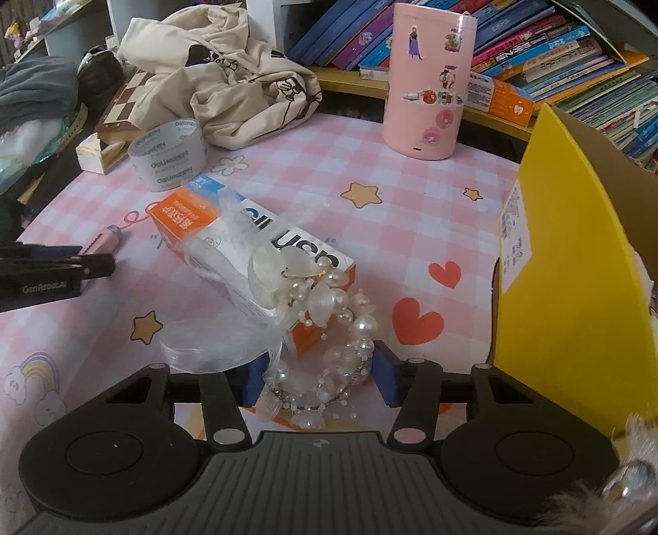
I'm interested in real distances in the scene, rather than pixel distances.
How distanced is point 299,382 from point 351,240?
0.133 meters

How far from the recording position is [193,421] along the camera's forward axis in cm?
14.6

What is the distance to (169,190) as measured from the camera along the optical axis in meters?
0.277

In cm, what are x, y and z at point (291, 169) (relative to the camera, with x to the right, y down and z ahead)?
(-2.5, -10.1, 28.5)

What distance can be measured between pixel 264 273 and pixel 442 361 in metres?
0.114

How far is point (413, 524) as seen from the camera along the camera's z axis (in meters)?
0.034

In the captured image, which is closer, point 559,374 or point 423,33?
point 559,374

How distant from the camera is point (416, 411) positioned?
0.066 meters

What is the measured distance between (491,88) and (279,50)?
275mm

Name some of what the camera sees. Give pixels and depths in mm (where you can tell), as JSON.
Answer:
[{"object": "pearl hair ornament", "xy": [329, 329]}, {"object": "toothpaste box", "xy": [247, 247], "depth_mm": 169}, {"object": "yellow cardboard box", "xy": [576, 268], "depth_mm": 95}]

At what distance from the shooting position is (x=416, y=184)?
0.269 m

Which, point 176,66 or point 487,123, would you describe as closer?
point 176,66

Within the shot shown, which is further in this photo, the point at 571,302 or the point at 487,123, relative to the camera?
the point at 487,123

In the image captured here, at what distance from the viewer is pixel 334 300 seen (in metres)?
0.127

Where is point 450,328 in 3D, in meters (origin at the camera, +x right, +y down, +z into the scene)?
(0.084, 0.034, 0.180)

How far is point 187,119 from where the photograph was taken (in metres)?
0.288

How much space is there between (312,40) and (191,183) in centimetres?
33.8

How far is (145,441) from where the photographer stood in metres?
0.048
